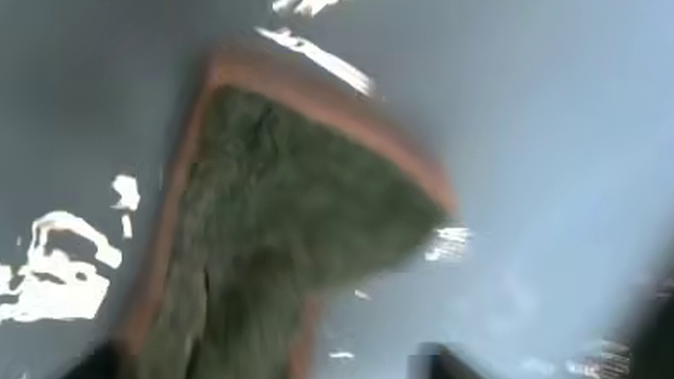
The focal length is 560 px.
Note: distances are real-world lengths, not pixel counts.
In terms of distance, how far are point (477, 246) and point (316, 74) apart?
0.056 m

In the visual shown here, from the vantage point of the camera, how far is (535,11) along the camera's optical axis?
0.366ft

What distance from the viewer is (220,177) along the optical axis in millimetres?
103

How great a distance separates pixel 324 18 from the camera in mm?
107

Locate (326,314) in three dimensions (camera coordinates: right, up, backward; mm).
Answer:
(-3, -30, -134)

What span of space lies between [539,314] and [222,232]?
0.083 meters

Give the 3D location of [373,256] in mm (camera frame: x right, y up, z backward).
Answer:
(7, -14, -115)

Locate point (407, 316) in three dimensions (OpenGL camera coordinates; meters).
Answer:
(0.016, -0.031, -0.138)

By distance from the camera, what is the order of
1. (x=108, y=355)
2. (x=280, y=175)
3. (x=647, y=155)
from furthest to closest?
(x=647, y=155) > (x=280, y=175) > (x=108, y=355)

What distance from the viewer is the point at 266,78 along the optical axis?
101mm

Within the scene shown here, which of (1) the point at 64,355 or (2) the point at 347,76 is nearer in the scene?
(2) the point at 347,76

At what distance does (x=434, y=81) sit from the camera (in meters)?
0.115

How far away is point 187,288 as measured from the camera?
0.107m

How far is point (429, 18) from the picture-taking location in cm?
11.0

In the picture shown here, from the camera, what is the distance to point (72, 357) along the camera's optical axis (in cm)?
13.3

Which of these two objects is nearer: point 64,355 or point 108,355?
point 108,355

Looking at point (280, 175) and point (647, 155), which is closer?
point (280, 175)

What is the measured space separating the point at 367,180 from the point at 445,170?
0.076 ft

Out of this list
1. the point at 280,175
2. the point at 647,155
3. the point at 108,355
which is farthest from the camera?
the point at 647,155

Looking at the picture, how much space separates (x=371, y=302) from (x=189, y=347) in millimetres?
46

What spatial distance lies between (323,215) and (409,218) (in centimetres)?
1.8

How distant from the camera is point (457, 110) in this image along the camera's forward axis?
118mm
